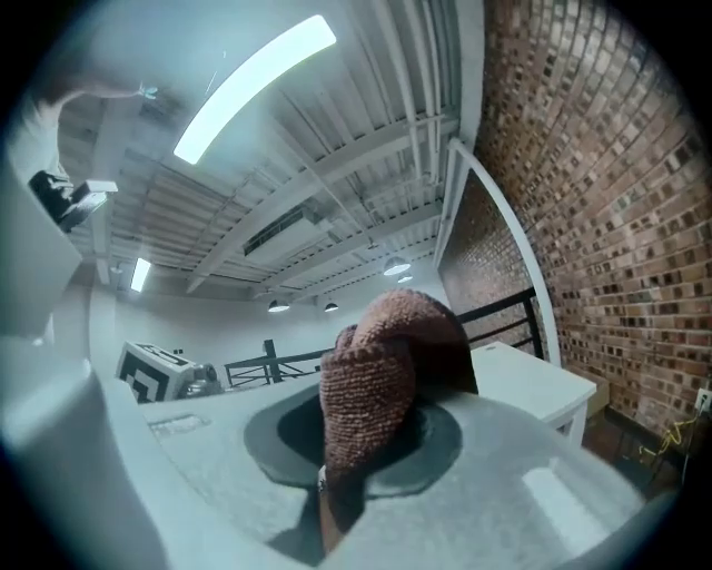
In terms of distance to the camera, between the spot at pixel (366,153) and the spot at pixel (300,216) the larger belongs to the spot at pixel (300,216).
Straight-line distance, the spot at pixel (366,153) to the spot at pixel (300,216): 3.9 ft.
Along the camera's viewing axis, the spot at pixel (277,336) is 16.6 ft out.
